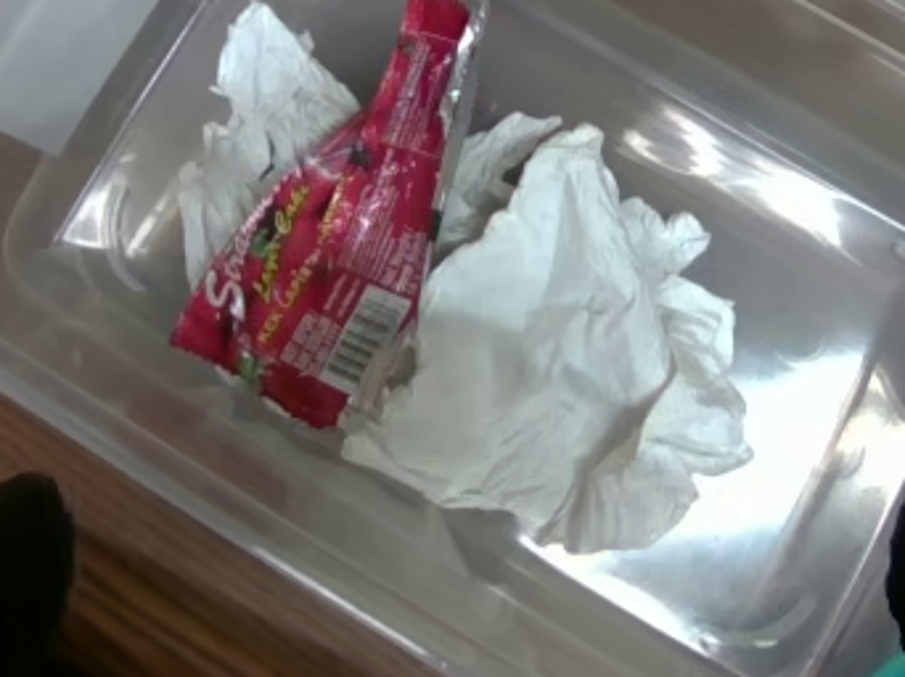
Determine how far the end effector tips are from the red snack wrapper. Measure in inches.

7.0 inches.

